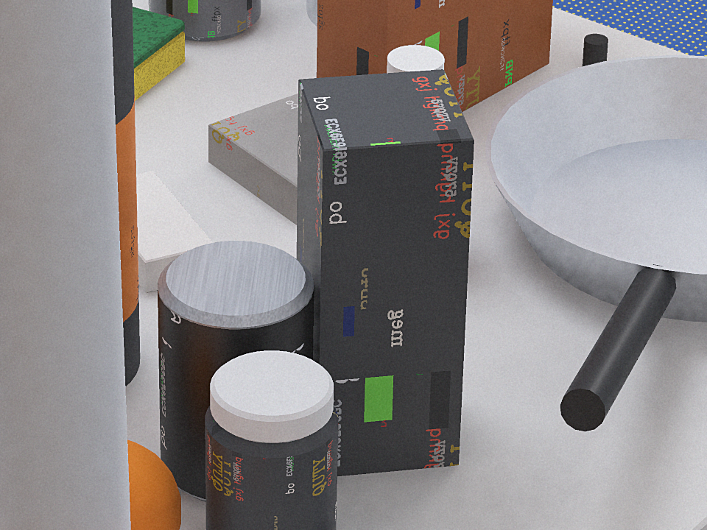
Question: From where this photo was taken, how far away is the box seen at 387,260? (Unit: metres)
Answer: 1.4 meters

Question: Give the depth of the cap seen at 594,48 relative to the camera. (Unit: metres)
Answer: 1.8 meters

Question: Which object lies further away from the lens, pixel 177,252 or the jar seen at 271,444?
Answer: pixel 177,252

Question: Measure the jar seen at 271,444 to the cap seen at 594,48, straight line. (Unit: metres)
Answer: 0.6 meters

